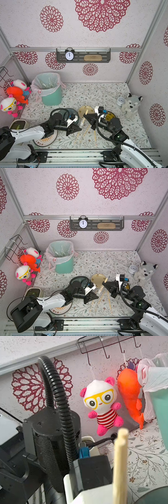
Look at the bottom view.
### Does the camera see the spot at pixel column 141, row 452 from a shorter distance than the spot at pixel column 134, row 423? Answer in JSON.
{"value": true}

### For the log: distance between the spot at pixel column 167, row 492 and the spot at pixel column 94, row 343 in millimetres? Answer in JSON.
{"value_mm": 538}

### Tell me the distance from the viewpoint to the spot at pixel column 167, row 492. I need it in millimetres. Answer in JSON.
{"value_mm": 415}

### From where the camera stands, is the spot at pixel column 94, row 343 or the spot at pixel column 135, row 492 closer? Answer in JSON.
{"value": "spot at pixel column 135, row 492"}

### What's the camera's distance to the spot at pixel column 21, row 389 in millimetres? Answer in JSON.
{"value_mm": 727}

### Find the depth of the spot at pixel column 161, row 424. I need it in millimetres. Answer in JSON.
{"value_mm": 509}

